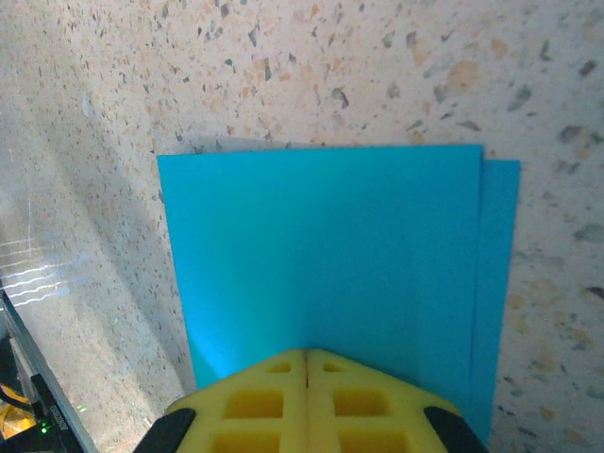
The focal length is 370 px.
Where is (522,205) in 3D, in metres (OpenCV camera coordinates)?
(0.032, -0.004, 0.054)

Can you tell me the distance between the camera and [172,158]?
0.110 metres

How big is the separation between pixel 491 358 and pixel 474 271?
0.60 inches

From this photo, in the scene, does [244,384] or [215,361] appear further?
[215,361]

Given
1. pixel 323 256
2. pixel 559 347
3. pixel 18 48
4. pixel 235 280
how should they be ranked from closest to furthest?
pixel 559 347 < pixel 323 256 < pixel 235 280 < pixel 18 48

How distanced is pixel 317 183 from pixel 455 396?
1.93 inches

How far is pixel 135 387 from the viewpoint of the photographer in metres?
0.202

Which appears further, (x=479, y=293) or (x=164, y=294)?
(x=164, y=294)

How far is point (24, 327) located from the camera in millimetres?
517

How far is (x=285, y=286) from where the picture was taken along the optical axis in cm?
9.2

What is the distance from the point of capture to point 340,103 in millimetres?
72

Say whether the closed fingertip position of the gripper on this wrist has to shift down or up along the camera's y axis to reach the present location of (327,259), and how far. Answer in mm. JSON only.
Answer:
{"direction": "up", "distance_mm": 28}

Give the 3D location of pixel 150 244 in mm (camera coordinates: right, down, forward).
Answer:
(-61, 6, 147)

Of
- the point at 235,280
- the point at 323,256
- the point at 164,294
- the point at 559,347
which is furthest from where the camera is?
the point at 164,294

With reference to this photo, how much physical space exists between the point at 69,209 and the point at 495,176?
23.3 cm

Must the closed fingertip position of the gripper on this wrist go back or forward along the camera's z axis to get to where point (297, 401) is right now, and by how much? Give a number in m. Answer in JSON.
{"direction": "back", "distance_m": 0.027}

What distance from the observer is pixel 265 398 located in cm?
7.3

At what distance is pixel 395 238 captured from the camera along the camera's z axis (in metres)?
0.069

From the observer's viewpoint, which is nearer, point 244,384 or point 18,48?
point 244,384

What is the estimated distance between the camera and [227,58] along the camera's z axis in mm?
92

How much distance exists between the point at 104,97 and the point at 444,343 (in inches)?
6.02

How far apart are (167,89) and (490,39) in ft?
0.308

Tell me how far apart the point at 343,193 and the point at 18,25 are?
24.3 cm

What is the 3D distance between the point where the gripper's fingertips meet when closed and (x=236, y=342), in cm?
2.8

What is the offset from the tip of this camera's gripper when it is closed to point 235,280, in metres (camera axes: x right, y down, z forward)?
(-0.021, -0.020, 0.012)

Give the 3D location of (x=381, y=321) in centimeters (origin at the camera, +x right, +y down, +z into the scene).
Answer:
(1.6, 1.9, 7.6)

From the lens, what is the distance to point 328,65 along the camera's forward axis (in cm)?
7.2
